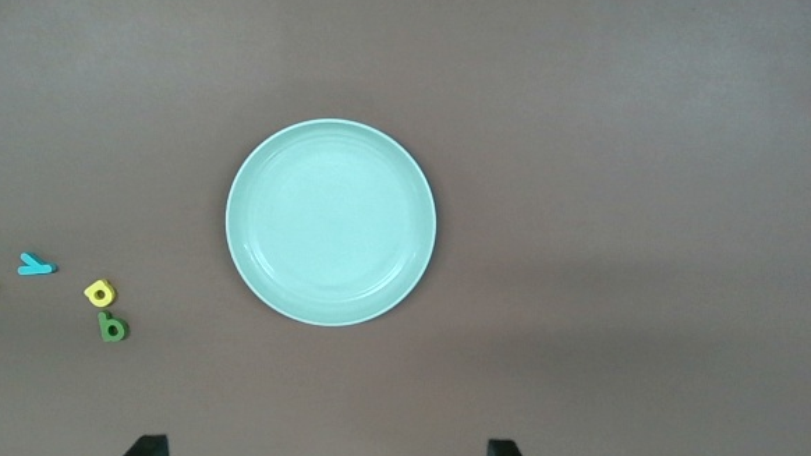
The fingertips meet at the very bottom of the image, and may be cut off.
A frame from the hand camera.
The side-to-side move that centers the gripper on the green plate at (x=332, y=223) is 2.1 centimetres left.
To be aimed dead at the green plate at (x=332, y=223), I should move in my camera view up.
